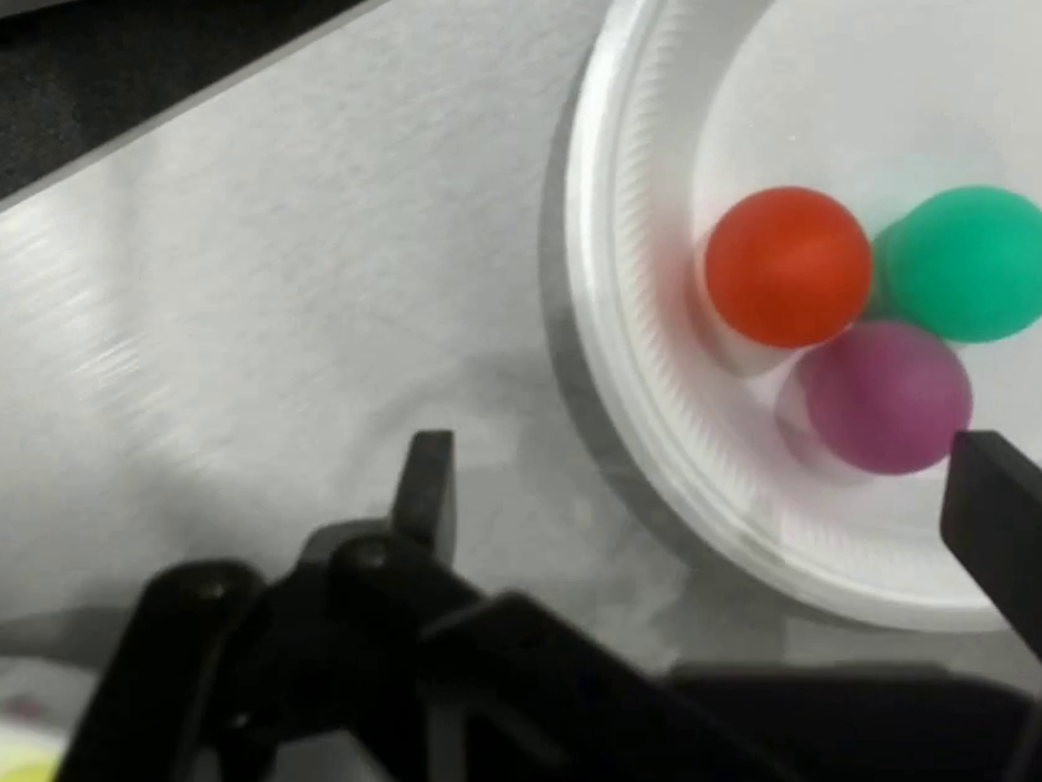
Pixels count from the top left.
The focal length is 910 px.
**Which appears later when sweeping across the photo from right to left, the red ball seen at column 788, row 269 or the green ball seen at column 978, row 265?**
the red ball

**Measuring horizontal pixel position from the image's left edge, is the green ball seen at column 978, row 265 farther from that edge than the red ball seen at column 788, row 269?**
yes

